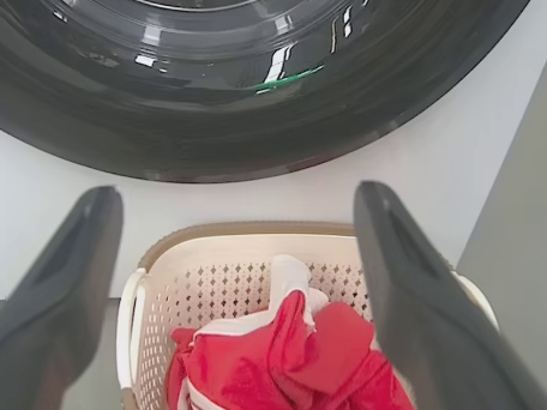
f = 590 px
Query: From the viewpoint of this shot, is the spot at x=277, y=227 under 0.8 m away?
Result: yes
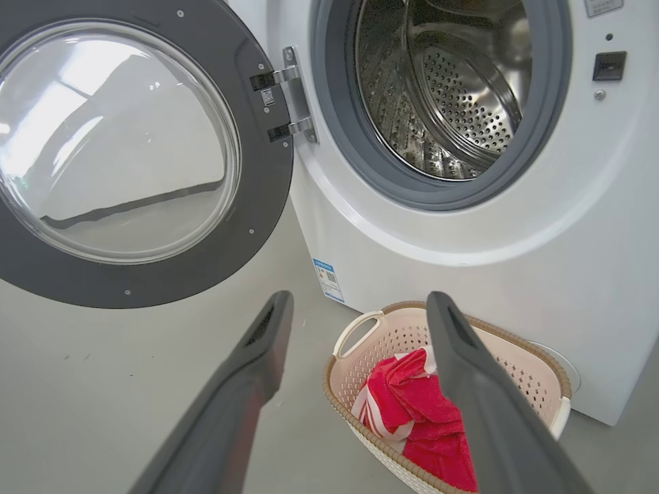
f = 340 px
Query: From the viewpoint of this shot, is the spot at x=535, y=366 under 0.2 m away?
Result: no
